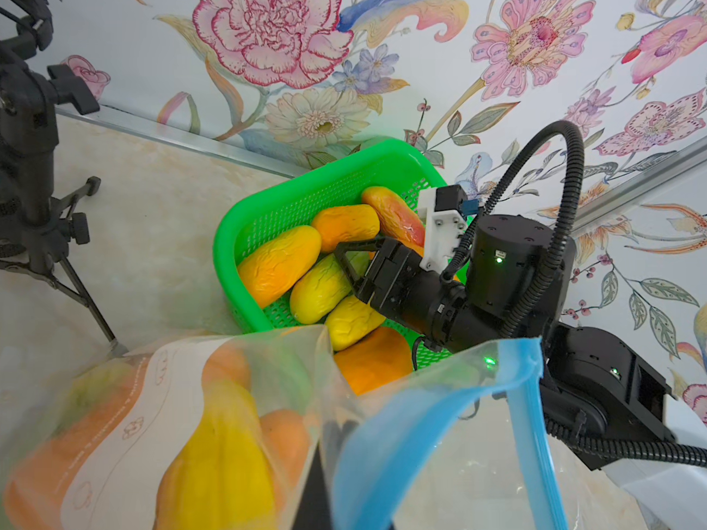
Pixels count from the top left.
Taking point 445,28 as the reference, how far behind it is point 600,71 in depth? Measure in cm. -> 9.6 cm
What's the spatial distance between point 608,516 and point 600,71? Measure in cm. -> 61.8 cm
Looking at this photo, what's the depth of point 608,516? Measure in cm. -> 59.9 cm
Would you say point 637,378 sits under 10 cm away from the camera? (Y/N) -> N
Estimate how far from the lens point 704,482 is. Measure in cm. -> 23.2 cm
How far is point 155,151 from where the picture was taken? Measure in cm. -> 39.8 cm
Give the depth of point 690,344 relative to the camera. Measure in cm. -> 68.6 cm
